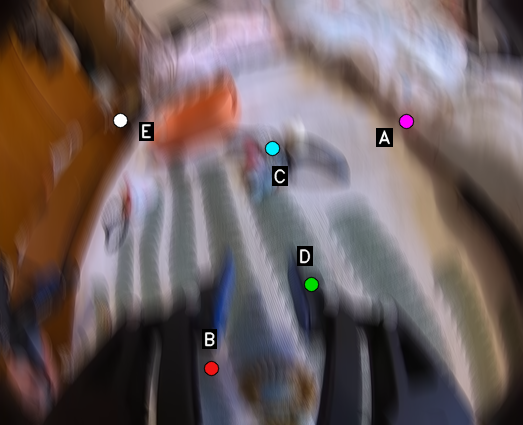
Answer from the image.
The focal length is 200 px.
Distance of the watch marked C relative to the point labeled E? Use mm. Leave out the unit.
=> 1565
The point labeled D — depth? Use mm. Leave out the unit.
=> 87
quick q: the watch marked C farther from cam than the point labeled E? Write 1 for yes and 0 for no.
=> 0
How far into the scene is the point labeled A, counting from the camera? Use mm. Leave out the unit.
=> 201
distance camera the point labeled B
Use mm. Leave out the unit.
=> 139
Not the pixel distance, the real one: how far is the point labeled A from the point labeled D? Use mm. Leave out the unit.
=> 261
